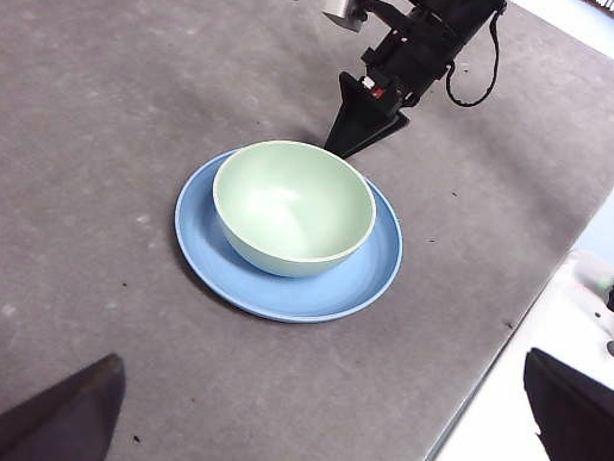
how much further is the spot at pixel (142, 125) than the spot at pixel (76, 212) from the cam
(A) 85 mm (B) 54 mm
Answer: A
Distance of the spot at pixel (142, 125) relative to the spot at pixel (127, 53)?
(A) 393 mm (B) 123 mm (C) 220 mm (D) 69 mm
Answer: B
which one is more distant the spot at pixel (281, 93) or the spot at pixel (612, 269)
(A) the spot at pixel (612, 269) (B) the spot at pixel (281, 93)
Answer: B
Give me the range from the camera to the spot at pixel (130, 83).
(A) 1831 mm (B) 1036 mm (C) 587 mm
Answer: C
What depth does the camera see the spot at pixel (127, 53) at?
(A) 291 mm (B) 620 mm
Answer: B
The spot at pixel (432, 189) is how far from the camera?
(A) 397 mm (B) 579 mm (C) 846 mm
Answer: B
